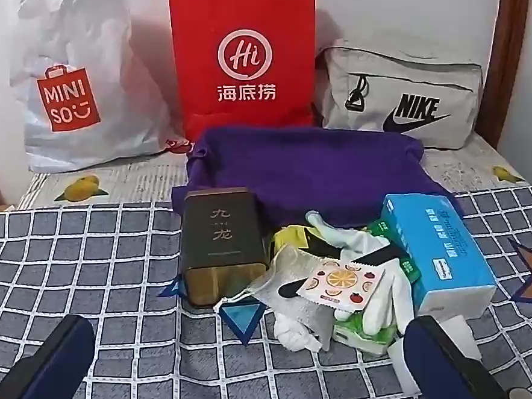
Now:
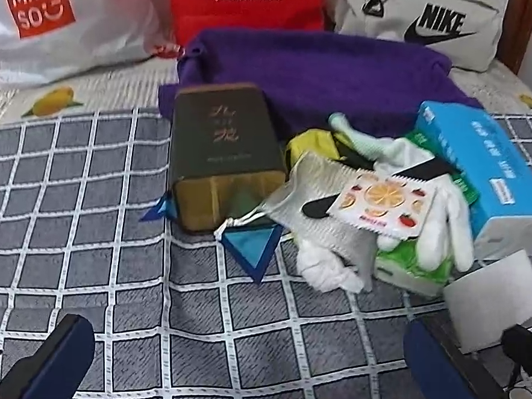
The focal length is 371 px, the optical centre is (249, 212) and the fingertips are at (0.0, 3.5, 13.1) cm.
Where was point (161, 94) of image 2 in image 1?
[173, 193]
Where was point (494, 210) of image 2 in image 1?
[432, 285]
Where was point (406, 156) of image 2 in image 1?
[364, 245]
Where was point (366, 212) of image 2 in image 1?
[325, 292]
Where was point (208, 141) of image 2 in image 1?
[209, 239]
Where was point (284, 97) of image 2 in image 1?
[271, 197]
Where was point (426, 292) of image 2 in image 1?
[374, 351]
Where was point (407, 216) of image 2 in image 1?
[357, 295]
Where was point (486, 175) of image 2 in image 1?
[430, 256]
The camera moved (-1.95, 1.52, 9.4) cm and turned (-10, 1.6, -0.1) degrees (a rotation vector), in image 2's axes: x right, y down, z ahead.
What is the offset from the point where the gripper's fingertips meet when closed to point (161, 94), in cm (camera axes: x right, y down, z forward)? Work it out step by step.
Match in image 1: (173, 193)
Lens distortion: too large to triangulate
Estimated depth ≈ 33.0 cm
Right of the camera ≈ -8.3 cm
Down from the camera ≈ -11.1 cm
Offset = (right, down, depth) - fingertips = (-8.3, -11.1, 33.0) - (0.0, 3.5, 13.1) = (-8.3, -14.6, 19.9) cm
If I closed now, would that point be between the fingertips? no
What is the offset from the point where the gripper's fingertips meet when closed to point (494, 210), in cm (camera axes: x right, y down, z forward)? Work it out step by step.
Match in image 1: (432, 285)
Lens distortion: too large to triangulate
Estimated depth ≈ 23.4 cm
Right of the camera ≈ 18.4 cm
Down from the camera ≈ -0.2 cm
Offset = (right, down, depth) - fingertips = (18.4, -0.2, 23.4) - (0.0, 3.5, 13.1) = (18.4, -3.7, 10.3) cm
If I closed now, would that point be between the fingertips? no
